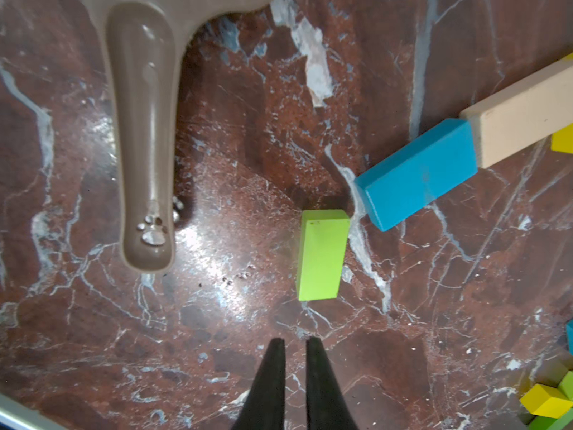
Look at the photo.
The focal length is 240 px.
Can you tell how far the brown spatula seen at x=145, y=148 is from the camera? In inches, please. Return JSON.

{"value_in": 3.5}

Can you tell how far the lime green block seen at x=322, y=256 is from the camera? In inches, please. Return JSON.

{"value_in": 5.2}

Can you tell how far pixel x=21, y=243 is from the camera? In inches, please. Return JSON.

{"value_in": 4.6}

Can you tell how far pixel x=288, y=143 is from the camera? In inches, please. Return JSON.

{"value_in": 4.7}

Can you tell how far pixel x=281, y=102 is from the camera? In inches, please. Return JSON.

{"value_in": 4.4}

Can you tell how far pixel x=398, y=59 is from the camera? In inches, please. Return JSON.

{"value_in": 4.4}

